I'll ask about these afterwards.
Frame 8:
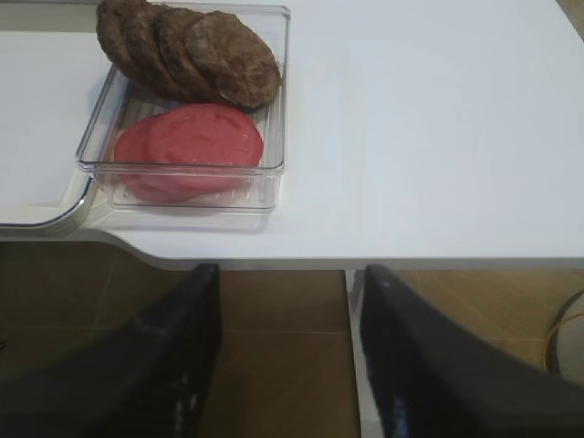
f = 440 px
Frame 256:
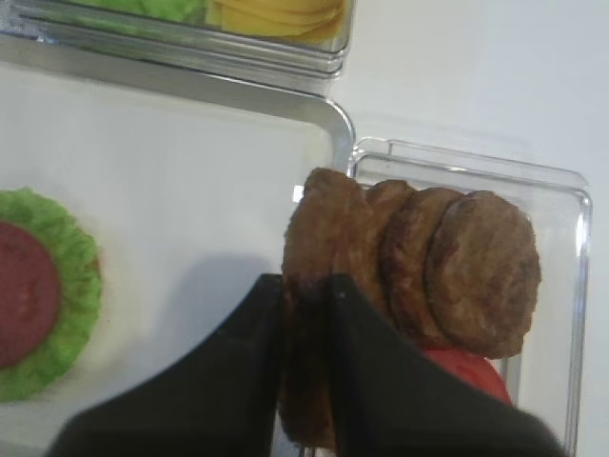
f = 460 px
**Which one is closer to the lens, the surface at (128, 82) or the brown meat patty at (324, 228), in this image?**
the brown meat patty at (324, 228)

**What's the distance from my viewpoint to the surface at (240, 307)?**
approx. 97mm

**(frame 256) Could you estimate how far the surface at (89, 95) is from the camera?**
approx. 300mm

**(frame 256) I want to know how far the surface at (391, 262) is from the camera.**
approx. 228mm

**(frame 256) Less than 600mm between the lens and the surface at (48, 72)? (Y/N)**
Y

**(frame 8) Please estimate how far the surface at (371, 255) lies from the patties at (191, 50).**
approx. 201mm

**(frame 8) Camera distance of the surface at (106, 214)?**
approx. 318mm

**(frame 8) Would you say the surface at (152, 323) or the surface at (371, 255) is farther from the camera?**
the surface at (371, 255)

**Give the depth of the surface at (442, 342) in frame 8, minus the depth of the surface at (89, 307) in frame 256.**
-186mm

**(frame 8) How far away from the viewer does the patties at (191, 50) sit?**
approx. 335mm

